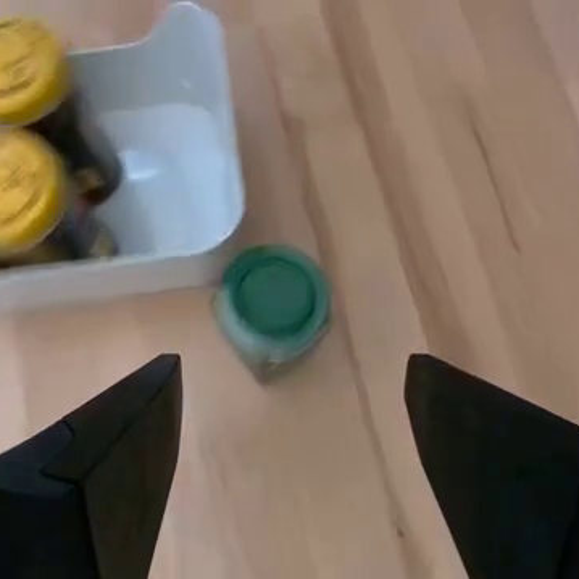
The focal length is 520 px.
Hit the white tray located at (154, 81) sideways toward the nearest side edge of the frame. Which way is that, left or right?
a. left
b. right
a
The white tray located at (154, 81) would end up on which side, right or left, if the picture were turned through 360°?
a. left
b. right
a
